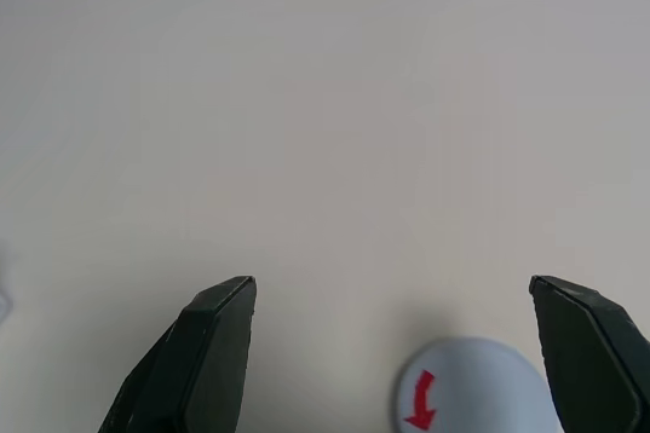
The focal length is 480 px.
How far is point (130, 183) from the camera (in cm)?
21.9
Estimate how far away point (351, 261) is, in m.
0.191
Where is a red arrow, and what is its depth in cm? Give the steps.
Pixel: (425, 384)
Edge pixels: (416, 427), (433, 376)
Size in pixels = √((433 - 416)² + (427 - 376)²) = 54 px
True size ≈ 1.8 cm
Depth = focal length · true size / size in pixels = 480 · 1.8 / 54 = 16.0 cm
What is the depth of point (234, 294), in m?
0.108
